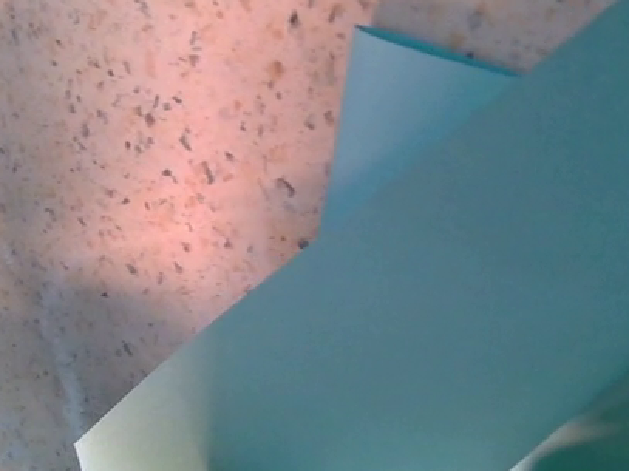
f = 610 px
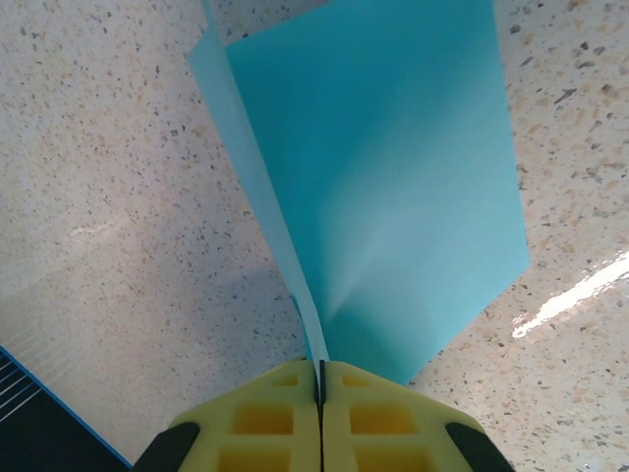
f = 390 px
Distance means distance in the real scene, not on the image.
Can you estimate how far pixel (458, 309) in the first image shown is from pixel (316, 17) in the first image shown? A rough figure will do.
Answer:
5 centimeters
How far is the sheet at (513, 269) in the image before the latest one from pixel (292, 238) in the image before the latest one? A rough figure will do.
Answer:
5 centimeters
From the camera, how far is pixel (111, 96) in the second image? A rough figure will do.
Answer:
19 centimeters
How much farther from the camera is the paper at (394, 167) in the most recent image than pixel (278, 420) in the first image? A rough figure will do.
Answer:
5 centimeters
